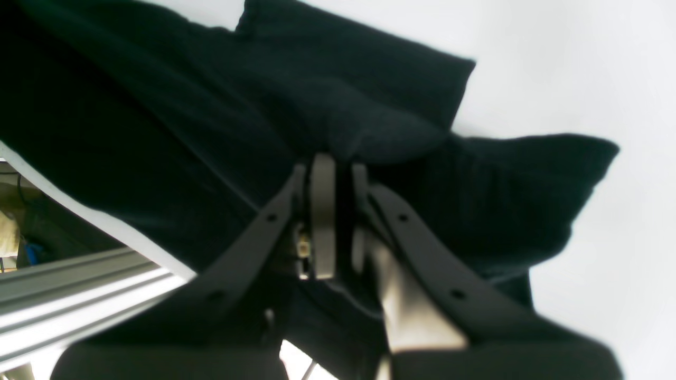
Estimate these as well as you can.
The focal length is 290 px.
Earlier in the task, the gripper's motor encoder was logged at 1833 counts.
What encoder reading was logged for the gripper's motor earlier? 1833 counts
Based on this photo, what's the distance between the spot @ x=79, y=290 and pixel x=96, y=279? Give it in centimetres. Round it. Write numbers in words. two centimetres
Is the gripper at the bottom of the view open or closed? It looks closed
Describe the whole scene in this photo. A dark gripper reaches in from the bottom towards a piece of black fabric spread over a white surface. The fabric is creased and folded, with parts sticking out to the right and running off to the upper left. At the lower left, past the edge of the surface, there are pale strips and a dim, cluttered background.
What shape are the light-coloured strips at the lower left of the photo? Long, narrow bands
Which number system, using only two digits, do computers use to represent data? Binary
